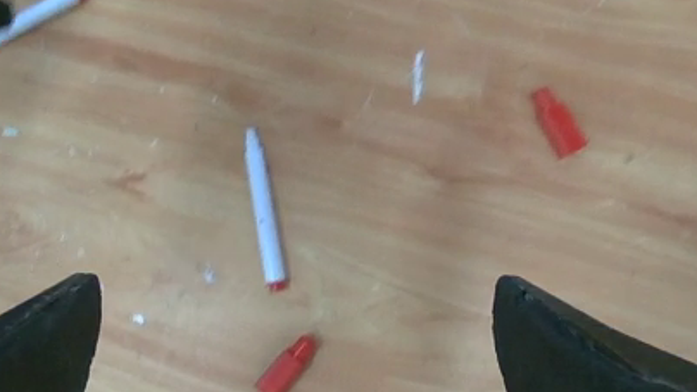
Q: Estimate the distance from the camera to the red pen cap at (292, 361).
a: 46cm
b: 32cm
A: b
Q: Does the white pen at (254, 149) lie closer than 10cm to the tips of the claw?
a: No
b: Yes
A: a
